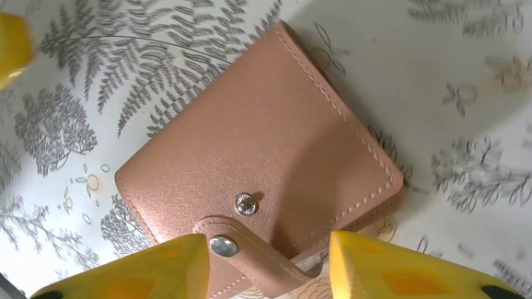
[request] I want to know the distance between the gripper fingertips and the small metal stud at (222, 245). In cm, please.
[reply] The gap is 3.2 cm.
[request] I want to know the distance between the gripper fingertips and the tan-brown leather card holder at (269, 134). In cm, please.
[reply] The gap is 4.3 cm.
